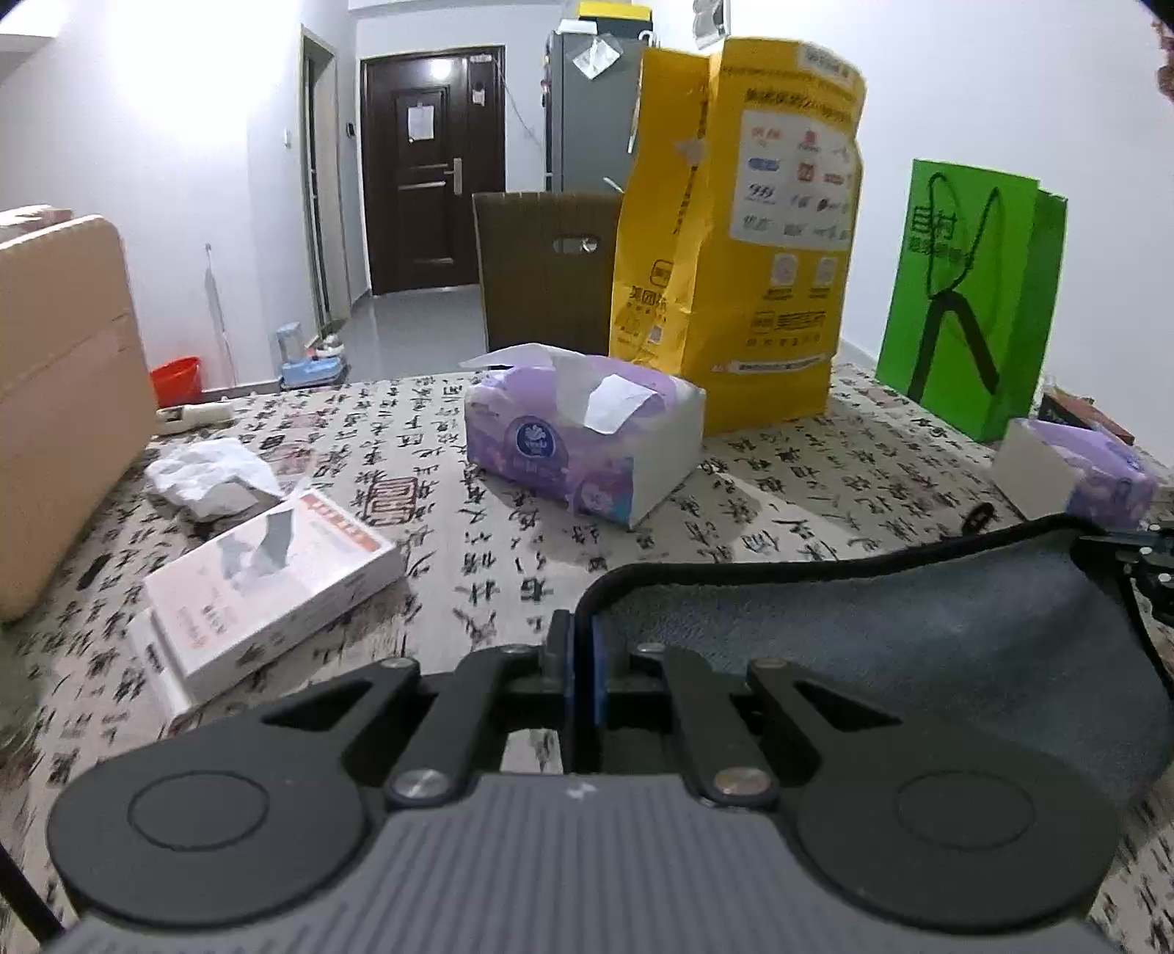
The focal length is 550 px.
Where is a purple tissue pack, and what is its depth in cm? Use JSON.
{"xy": [605, 435], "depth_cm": 29.1}
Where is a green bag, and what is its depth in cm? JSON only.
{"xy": [972, 306], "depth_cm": 41.2}
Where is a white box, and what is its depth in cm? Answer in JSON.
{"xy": [238, 601], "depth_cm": 22.5}
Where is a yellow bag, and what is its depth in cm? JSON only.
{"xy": [743, 183], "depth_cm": 30.5}
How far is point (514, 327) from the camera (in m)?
1.042
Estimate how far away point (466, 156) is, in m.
3.641
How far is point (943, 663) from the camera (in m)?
0.205
